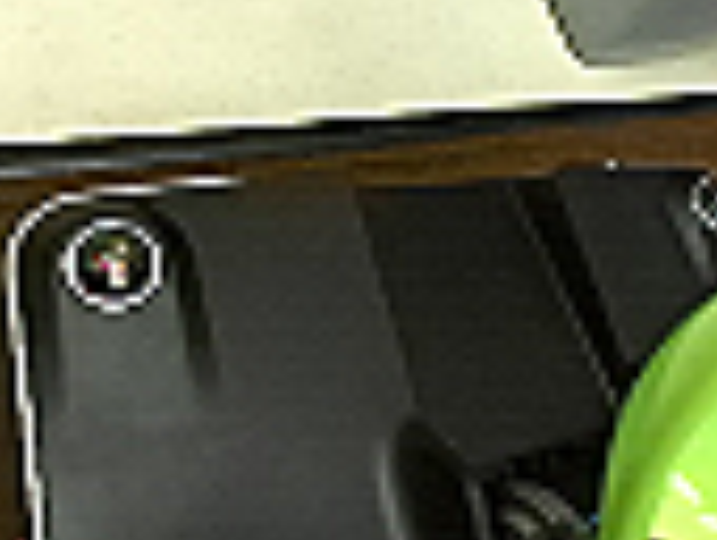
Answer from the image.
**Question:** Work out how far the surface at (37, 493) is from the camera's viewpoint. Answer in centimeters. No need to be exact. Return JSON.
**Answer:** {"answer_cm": 43}

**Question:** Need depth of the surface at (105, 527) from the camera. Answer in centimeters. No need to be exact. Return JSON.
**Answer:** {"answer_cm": 44}

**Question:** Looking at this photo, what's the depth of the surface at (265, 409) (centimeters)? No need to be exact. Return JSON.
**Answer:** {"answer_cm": 48}

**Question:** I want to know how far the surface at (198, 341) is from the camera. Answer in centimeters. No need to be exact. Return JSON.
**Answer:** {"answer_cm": 49}

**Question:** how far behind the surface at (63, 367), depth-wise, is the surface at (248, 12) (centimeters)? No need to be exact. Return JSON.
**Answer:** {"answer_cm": 46}

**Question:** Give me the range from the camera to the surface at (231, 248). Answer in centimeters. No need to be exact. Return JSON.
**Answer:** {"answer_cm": 52}

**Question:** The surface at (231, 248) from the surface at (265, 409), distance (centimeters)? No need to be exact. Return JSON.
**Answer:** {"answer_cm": 11}

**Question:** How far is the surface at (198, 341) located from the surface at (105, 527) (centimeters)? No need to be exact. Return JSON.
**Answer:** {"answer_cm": 11}

